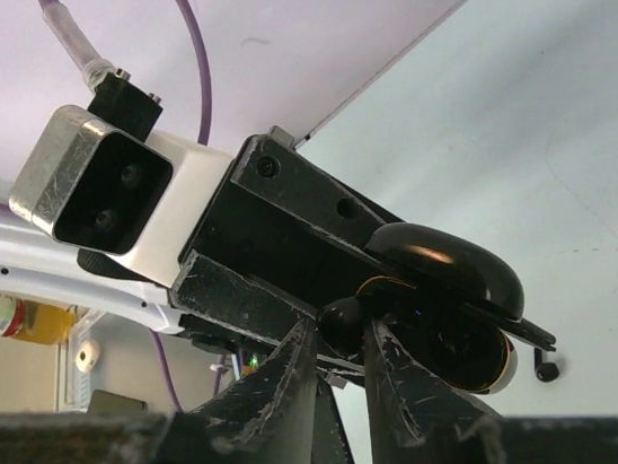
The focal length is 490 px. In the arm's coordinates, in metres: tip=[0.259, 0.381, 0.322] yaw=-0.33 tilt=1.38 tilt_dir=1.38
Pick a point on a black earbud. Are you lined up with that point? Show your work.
Black earbud: at (546, 367)
Going straight down, the gripper lands at: (570, 435)
Offset right in the picture ≈ -0.007 m
Offset up in the picture ≈ 0.054 m
Picture right, in the arm's axes = (cos(yaw), sin(yaw)) = (cos(-0.33), sin(-0.33)) = (0.946, -0.324)
Picture up, in the arm's axes = (-sin(yaw), cos(yaw)) = (0.324, 0.946)
Move = offset right × picture right + offset up × picture up = -0.007 × (0.946, -0.324) + 0.054 × (0.324, 0.946) = (0.011, 0.053) m
Goal = tip + move = (0.259, 0.381) + (0.011, 0.053) = (0.270, 0.434) m
Distance to move = √(0.011² + 0.053²) = 0.054 m
Lined up (within 0.02 m)? 0.054 ≥ 0.02, so no
